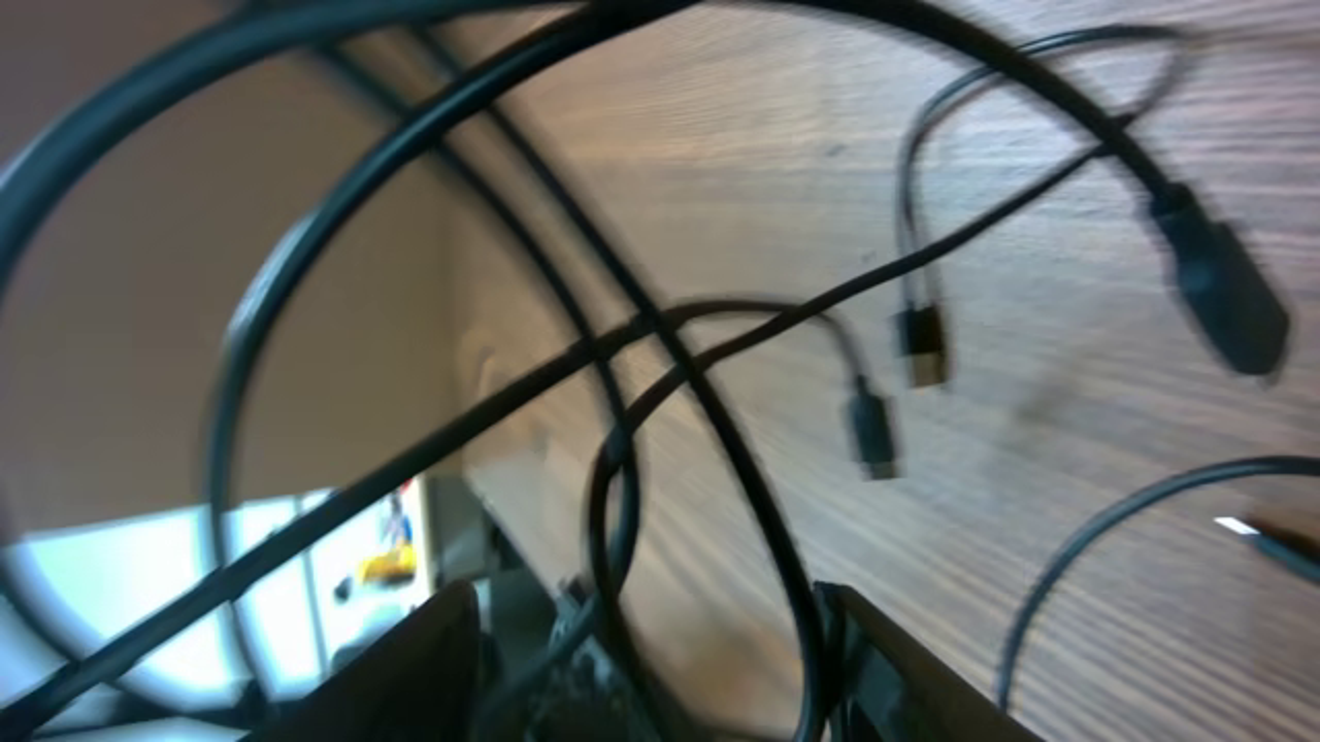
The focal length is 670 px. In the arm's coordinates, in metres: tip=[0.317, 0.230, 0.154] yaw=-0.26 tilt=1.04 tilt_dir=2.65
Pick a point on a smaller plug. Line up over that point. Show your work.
Smaller plug: pixel (929, 369)
Spot straight below the gripper: (1181, 428)
Gap right in the image ≈ -0.080 m
Gap up in the image ≈ 0.000 m
Image right, in the arm's axes = (cos(yaw), sin(yaw)) = (cos(-0.26), sin(-0.26)) = (0.966, -0.257)
Image up, in the arm's axes = (-sin(yaw), cos(yaw)) = (0.257, 0.966)
Move = gap right × image right + gap up × image up = -0.080 × (0.966, -0.257) + 0.000 × (0.257, 0.966) = (-0.077, 0.021) m
New position = tip + move = (0.317, 0.230) + (-0.077, 0.021) = (0.240, 0.251) m
Distance to move = √((-0.077)² + 0.021²) = 0.080 m
Lined up to begin with (within 0.02 m)? 0.080 ≥ 0.02, so no
